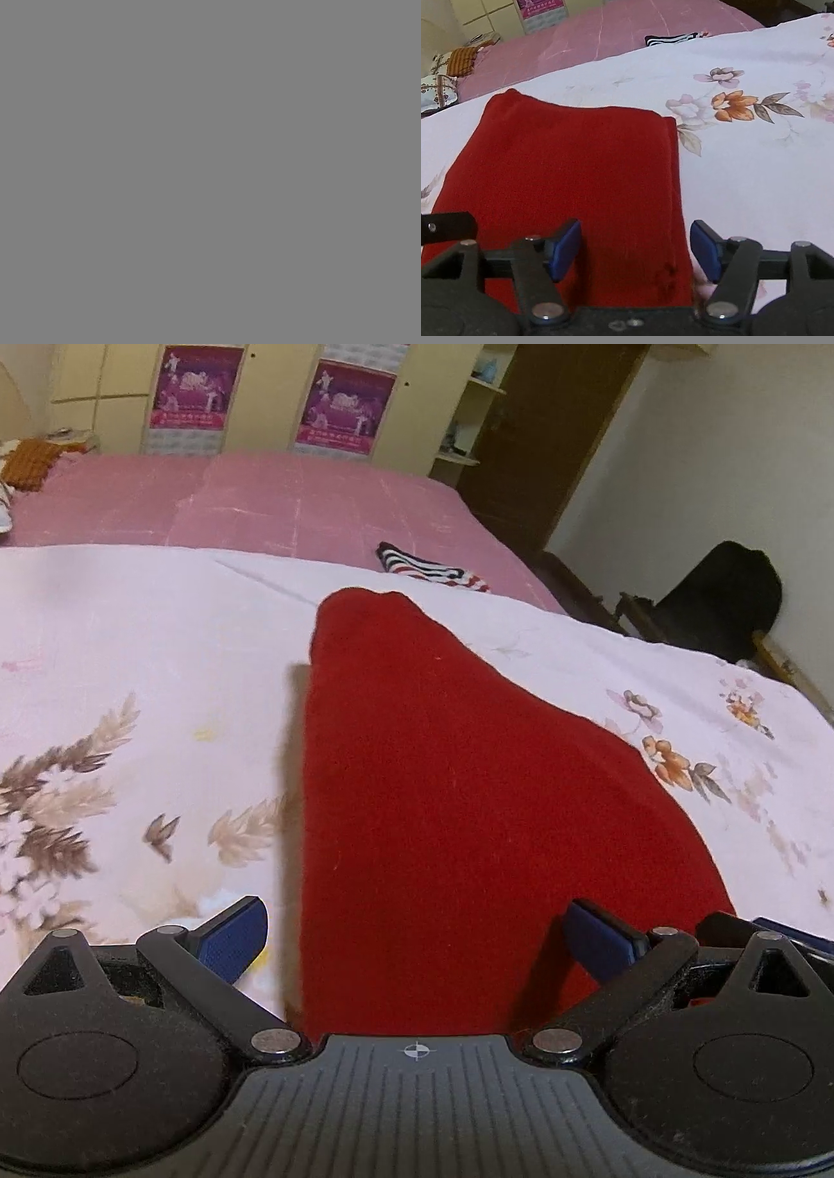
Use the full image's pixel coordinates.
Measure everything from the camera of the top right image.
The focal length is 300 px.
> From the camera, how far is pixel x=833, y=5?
141.9 cm
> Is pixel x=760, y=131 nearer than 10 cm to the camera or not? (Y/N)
N
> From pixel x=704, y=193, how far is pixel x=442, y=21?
256.4 cm
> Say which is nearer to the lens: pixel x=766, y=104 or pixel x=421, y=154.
Pixel x=766, y=104
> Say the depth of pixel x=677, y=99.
32.4 cm
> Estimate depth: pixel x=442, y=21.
185.8 cm
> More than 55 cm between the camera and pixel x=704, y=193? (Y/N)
N
